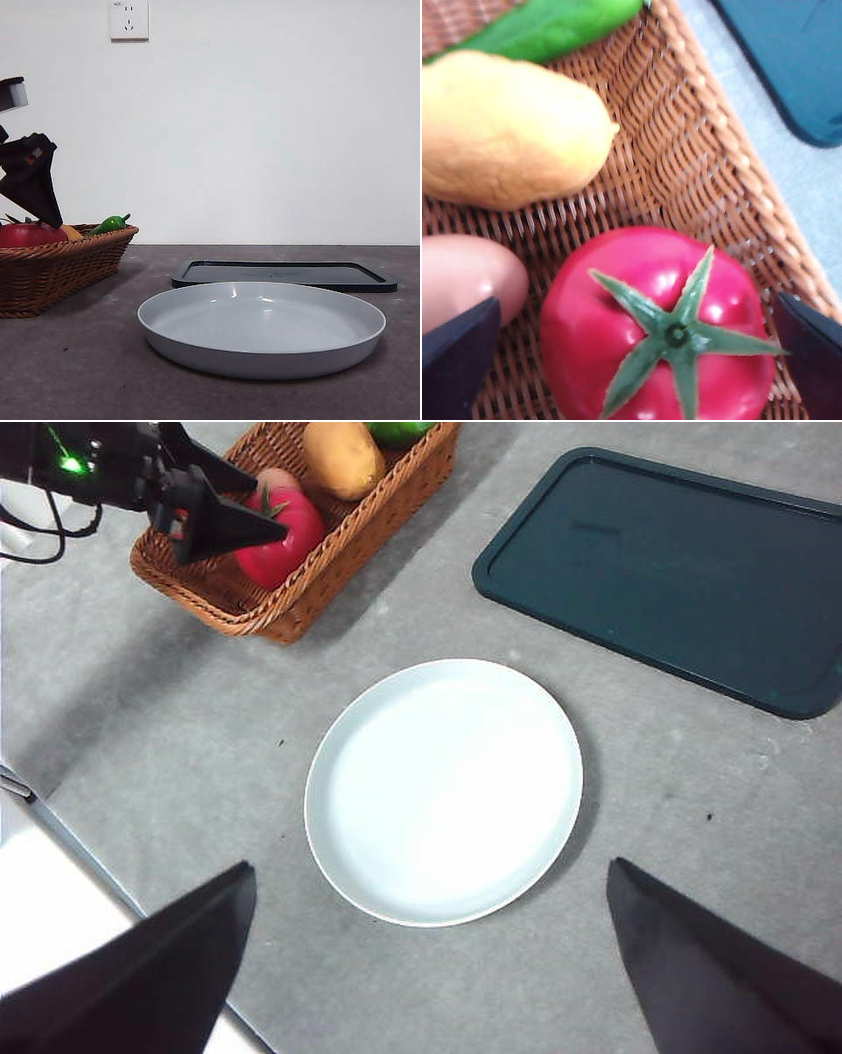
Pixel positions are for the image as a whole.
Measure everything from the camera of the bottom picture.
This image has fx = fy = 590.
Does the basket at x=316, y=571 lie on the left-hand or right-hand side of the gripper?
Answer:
Left
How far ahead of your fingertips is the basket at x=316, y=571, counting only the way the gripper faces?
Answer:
Around 0.357 m
